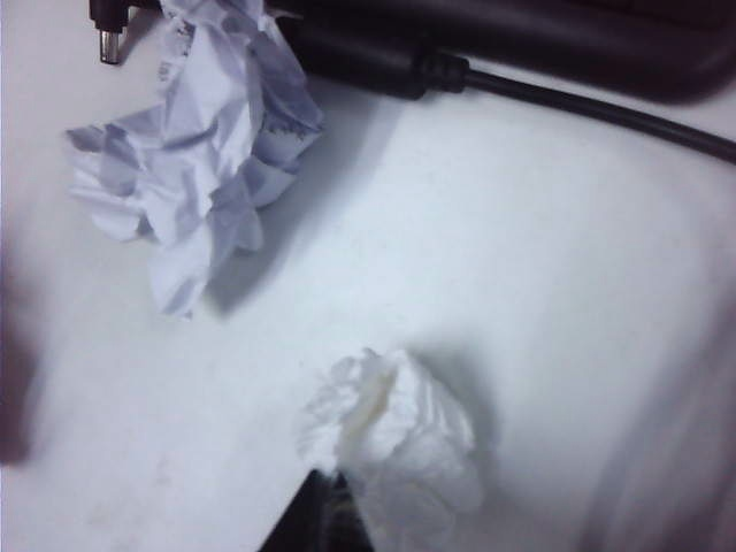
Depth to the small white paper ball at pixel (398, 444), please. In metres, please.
0.103
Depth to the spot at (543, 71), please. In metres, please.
0.132
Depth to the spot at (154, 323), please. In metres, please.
0.161
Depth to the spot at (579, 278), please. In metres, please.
0.127
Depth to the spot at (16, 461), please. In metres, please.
0.168
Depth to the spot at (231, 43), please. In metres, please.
0.118
